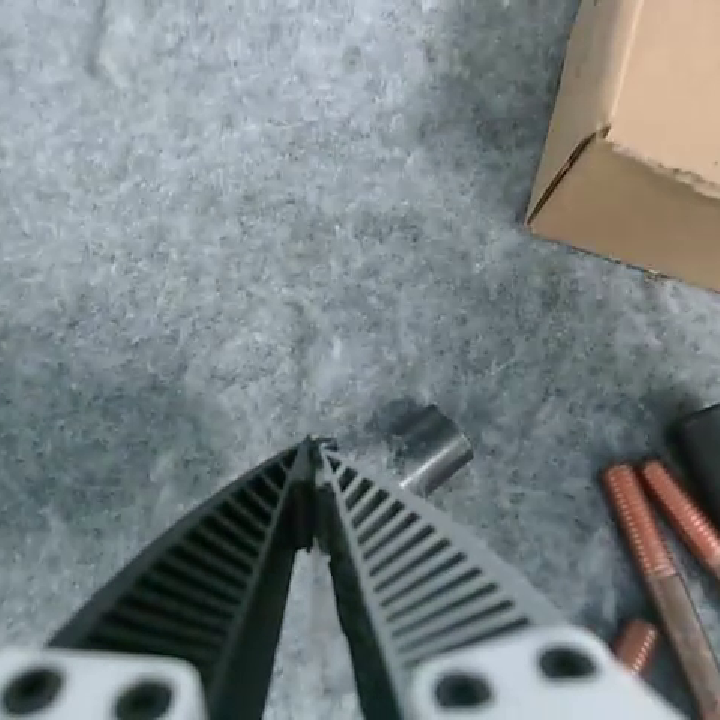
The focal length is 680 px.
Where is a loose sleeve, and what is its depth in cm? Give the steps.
Position in the image: (431, 447)
Endpoints: (400, 471), (456, 424)
Size in pixels = √((456 − 400)² + (471 − 424)²) = 73 px
Physical size ≈ 1.7 cm
Distance from the camera = focal length × physical size ÷ size in pixels = 680 × 1.7 ÷ 73 = 15.8 cm
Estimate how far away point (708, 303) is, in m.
0.18
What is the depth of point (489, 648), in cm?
7.6
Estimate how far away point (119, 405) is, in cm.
17.0
